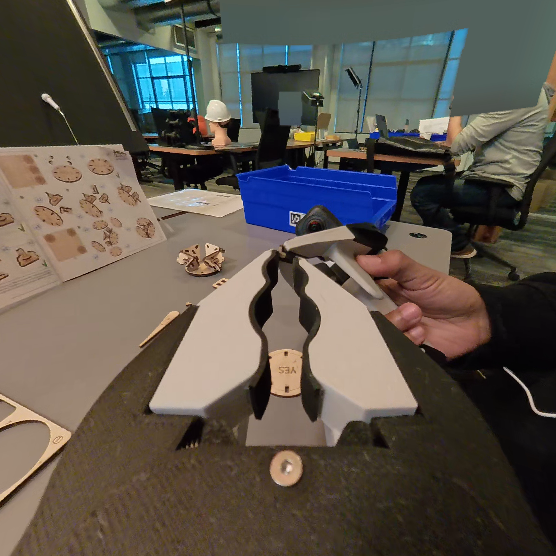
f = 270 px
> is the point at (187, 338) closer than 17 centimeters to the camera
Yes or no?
Yes.
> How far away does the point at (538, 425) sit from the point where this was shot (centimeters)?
17 centimeters.
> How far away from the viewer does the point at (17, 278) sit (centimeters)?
34 centimeters.
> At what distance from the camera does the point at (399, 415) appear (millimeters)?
61 millimeters.
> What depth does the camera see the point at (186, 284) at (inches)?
15 inches.
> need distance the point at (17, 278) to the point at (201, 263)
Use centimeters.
21 centimeters.
